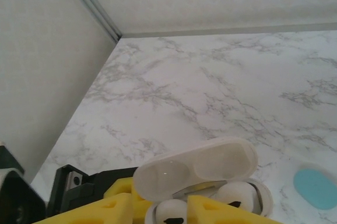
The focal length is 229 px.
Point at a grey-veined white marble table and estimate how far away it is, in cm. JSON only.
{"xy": [205, 92], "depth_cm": 52.3}
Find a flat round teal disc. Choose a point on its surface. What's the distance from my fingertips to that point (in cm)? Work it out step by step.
Where the fingertips would meet: at (161, 201), depth ~ 9.4 cm
Flat round teal disc: at (317, 188), depth ~ 31.9 cm
Ahead = object depth - fingertip depth = 31.9 - 9.4 = 22.5 cm
Right of the fingertips ~ 22.2 cm
Down from the fingertips ~ 6.8 cm
Straight-line distance = sqrt(ahead**2 + right**2 + down**2) = sqrt(22.5**2 + 22.2**2 + 6.8**2) = 32.3 cm
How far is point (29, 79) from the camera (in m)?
0.646
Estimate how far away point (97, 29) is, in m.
0.809
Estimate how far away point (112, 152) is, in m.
0.557
